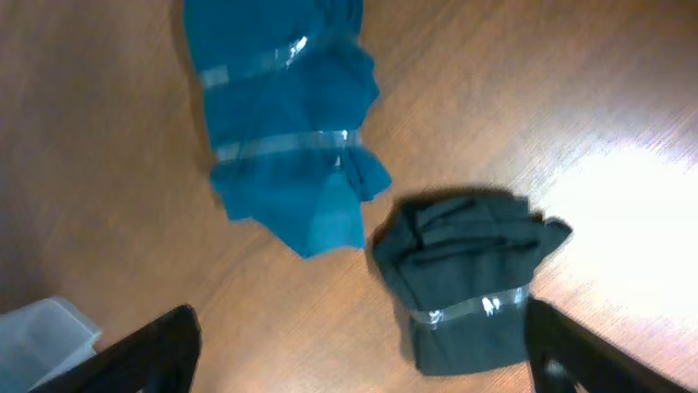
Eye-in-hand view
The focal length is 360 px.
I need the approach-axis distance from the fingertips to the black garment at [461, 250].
17.6 cm
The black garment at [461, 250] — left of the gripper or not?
nope
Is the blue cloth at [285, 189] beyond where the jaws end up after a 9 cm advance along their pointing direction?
yep
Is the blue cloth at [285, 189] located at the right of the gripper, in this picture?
nope
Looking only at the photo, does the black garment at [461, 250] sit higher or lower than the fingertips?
higher
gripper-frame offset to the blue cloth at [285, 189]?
left 4.9 cm, down 4.1 cm, forward 18.5 cm
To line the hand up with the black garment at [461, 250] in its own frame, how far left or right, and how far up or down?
right 9.5 cm, down 9.2 cm
